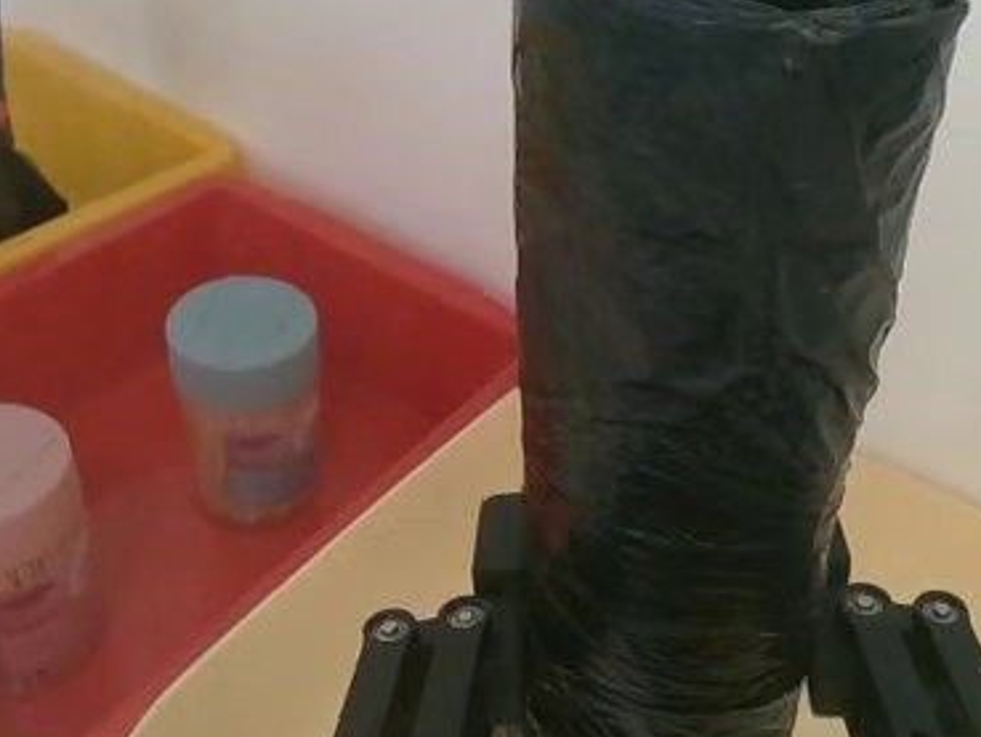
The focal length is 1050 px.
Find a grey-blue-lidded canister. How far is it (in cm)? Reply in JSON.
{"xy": [243, 333], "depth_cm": 34.6}
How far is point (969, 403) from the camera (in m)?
0.33
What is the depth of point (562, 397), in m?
0.12
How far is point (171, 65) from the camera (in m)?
0.47
